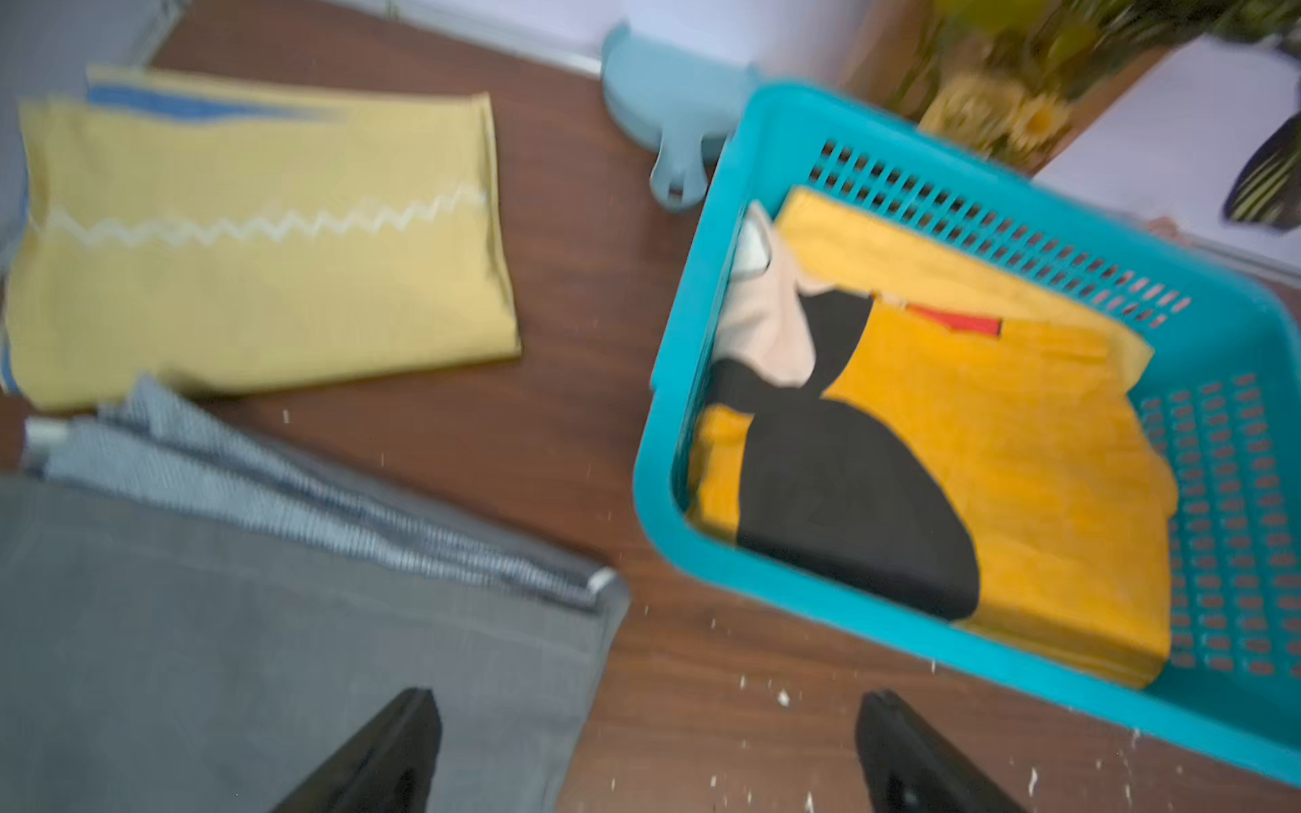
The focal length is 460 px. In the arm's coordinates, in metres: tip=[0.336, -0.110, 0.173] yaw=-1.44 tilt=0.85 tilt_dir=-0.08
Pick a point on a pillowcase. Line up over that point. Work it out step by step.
Pillowcase: at (1021, 458)
Spot straight below the gripper: (581, 632)
Offset right in the picture ≈ 0.259 m
Offset up in the picture ≈ 0.089 m
Picture right, in the arm's axes = (cos(yaw), sin(yaw)) = (cos(-1.44), sin(-1.44)) = (0.130, -0.991)
Picture up, in the arm's axes = (-sin(yaw), cos(yaw)) = (0.991, 0.130)
Move = offset right * picture right + offset up * picture up = 0.259 * (0.130, -0.991) + 0.089 * (0.991, 0.130) = (0.122, -0.245) m
Goal = tip + move = (0.336, -0.110) + (0.122, -0.245) = (0.458, -0.355) m
Length of the move = sqrt(0.122^2 + (-0.245)^2) = 0.274 m
Lined up before moving (within 0.02 m)? 0.274 >= 0.02, so no
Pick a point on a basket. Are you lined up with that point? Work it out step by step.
Basket: at (844, 596)
Spot straight below the gripper: (581, 632)
Offset right in the picture ≈ 0.086 m
Offset up in the picture ≈ 0.015 m
Picture right, in the arm's axes = (cos(yaw), sin(yaw)) = (cos(-1.44), sin(-1.44)) = (0.130, -0.991)
Picture up, in the arm's axes = (-sin(yaw), cos(yaw)) = (0.991, 0.130)
Move = offset right * picture right + offset up * picture up = 0.086 * (0.130, -0.991) + 0.015 * (0.991, 0.130) = (0.026, -0.083) m
Goal = tip + move = (0.336, -0.110) + (0.026, -0.083) = (0.362, -0.193) m
Length of the move = sqrt(0.026^2 + (-0.083)^2) = 0.087 m
Lined up (within 0.02 m)? 0.087 >= 0.02, so no
